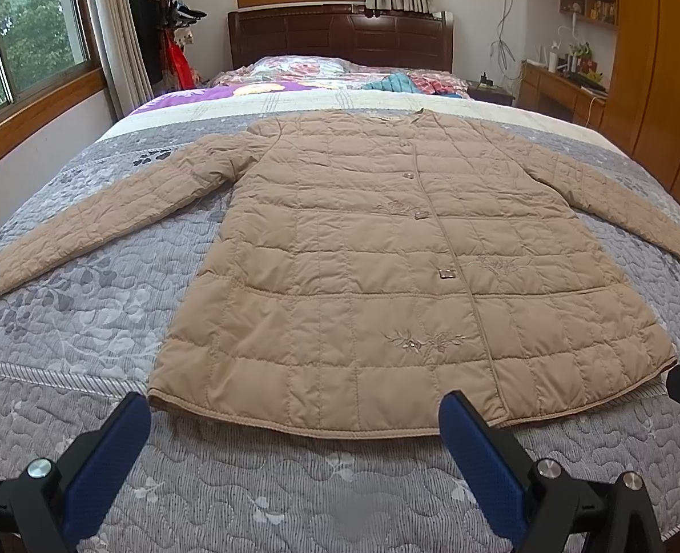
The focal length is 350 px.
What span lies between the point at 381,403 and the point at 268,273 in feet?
0.481

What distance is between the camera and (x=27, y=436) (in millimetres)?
185

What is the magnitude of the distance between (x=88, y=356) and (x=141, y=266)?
11.8 centimetres

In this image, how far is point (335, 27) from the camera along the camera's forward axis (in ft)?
7.442

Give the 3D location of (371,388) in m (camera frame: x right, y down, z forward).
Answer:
(0.022, 0.075, 0.229)

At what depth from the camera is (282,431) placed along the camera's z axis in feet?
0.727

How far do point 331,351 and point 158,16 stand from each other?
97.94 inches

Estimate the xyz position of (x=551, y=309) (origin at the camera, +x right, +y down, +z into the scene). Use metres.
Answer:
(0.197, 0.026, 0.282)

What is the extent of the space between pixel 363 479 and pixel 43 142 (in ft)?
5.833

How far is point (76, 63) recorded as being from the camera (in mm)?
1311

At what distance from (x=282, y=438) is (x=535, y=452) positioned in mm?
188

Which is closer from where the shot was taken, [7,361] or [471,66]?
[7,361]

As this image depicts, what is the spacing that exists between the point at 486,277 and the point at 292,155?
1.006ft

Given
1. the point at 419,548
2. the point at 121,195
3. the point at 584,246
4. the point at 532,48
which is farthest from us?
the point at 532,48

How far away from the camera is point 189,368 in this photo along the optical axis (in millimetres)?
218

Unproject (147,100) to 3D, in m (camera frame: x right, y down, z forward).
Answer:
(-1.147, -1.125, 1.749)

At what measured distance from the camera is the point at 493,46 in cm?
235.5

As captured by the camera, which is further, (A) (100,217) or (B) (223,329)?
(A) (100,217)

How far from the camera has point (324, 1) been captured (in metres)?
2.136

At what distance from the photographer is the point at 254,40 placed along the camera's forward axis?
2.303 metres

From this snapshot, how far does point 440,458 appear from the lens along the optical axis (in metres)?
0.210

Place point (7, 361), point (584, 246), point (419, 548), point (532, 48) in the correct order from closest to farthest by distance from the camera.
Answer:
point (419, 548) → point (7, 361) → point (584, 246) → point (532, 48)

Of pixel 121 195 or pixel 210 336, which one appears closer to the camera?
pixel 210 336
